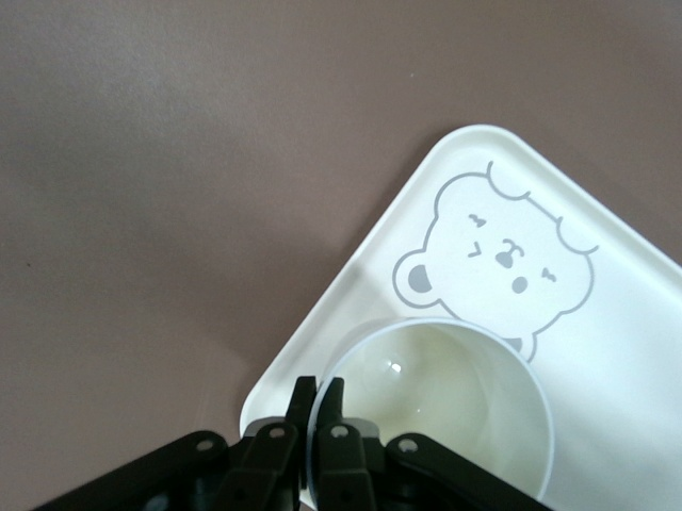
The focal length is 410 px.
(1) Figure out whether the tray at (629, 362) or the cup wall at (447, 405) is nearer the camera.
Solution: the cup wall
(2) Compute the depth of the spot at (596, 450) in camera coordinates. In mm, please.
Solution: 232 millimetres
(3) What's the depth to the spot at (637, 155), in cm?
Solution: 23.0 centimetres
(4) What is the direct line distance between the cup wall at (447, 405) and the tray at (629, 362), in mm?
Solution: 124 millimetres
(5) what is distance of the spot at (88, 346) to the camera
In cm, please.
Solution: 22.0 centimetres
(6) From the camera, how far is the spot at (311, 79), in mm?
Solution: 221 millimetres
